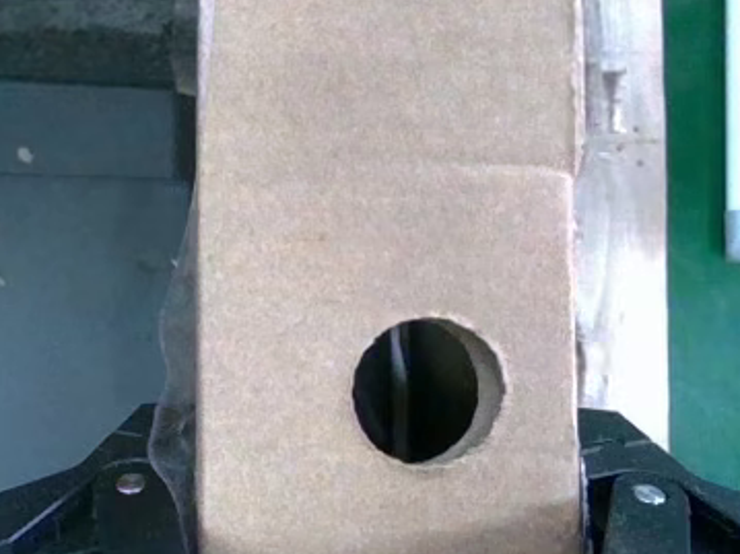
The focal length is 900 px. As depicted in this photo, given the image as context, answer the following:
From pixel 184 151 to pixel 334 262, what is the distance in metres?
0.298

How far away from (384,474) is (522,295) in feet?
0.096

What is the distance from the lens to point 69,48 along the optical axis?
33.9 cm

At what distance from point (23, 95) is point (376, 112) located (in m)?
0.304

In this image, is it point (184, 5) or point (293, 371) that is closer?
point (293, 371)

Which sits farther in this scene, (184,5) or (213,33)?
(184,5)

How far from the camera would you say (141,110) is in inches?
15.40

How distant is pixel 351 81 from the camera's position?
11.7 cm

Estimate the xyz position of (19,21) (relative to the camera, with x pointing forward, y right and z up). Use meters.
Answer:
(0.320, -0.125, 0.091)

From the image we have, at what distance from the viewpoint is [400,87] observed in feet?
0.388

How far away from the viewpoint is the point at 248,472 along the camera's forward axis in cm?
11.1

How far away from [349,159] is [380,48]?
1.5cm

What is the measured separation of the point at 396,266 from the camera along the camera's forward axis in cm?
11.6

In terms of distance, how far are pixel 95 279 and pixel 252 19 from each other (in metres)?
0.303

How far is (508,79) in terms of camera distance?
0.121 metres

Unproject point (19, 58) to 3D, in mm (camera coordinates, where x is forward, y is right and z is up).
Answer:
(347, -136, 84)

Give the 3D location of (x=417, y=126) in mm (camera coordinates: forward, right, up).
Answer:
(118, 6, 19)

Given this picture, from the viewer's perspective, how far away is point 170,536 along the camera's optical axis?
0.342ft

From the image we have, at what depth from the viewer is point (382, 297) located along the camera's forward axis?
11.5cm

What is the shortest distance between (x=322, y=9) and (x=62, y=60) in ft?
0.872
